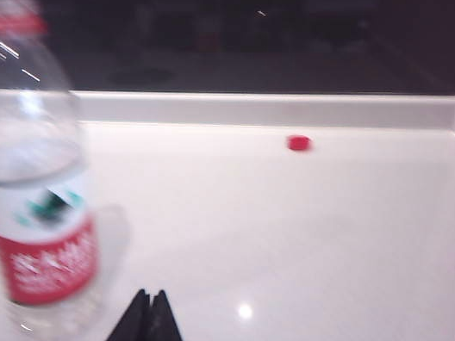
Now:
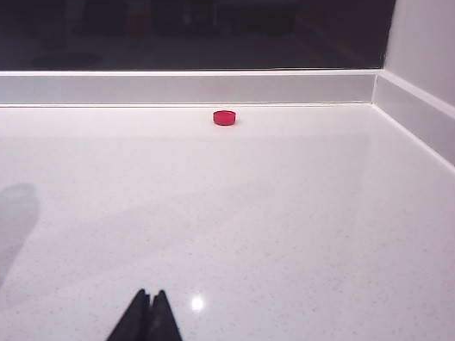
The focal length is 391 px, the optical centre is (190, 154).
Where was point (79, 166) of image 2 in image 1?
[161, 189]
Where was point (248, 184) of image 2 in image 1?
[325, 219]
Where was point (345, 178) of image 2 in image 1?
[426, 218]
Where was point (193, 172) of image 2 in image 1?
[269, 202]
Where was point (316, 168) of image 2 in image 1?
[395, 204]
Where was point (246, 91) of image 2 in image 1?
[319, 115]
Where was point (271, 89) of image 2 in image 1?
[345, 113]
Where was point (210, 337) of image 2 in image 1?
out of view
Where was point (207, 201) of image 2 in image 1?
[284, 234]
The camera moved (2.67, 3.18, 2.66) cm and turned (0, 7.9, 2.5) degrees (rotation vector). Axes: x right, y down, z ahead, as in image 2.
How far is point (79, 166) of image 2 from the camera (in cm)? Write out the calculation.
In image 1: (161, 189)
Lens distortion: small
Corrected for the turn = (161, 189) rotated by (0, -7.9, -2.5) degrees = (107, 192)
Shift in x = 107 - 79 = 28 px
Pixels from centre = 107 - 190 = -83 px
Depth = (focal length × move right - pixels from centre × move ahead) / shift = (391 × 2.67 - (-83) × 2.66) / 28 = (1043.97 - (-220.78)) / 28 = 1264.75 / 28 = 45.2 cm
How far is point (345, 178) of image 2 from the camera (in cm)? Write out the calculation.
In image 1: (426, 218)
Lens distortion: small
Corrected for the turn = (426, 218) rotated by (0, -7.9, -2.5) degrees = (360, 205)
Shift in y = 205 - 178 = 27 px
Pixels from centre = 205 - 154 = 51 px
Depth = (focal length × move down - pixels from centre × move ahead) / shift = (391 × 3.18 - 51 × 2.66) / 27 = (1243.38 - 135.66) / 27 = 1107.72 / 27 = 41.0 cm
